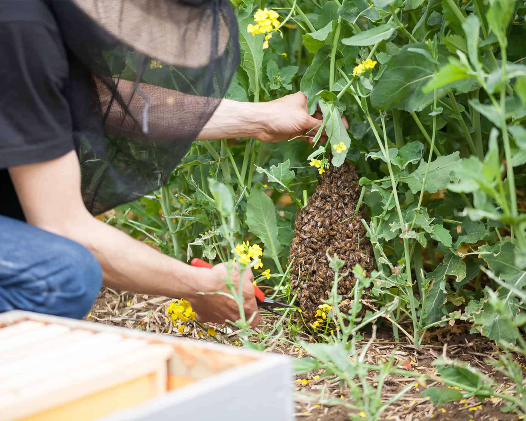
Estimate the real-world distance between the broad green leaf at column 407, row 80 and the swarm of bees at column 330, row 237.
=> Around 0.31 meters, point to point.
Checking: how far is the broad green leaf at column 407, row 80 from my camera right now?
=> The depth is 1.31 meters.
What distance separates the swarm of bees from the camera?
=> It's about 1.45 meters away.
Check whether the distance from the camera to the red-handled pruning shears at column 256, row 291 exceeds 2.9 meters. Answer yes or no.
=> No.
What's the range from the camera to the green stalk at column 401, row 221?
=> Estimated at 1.34 meters.
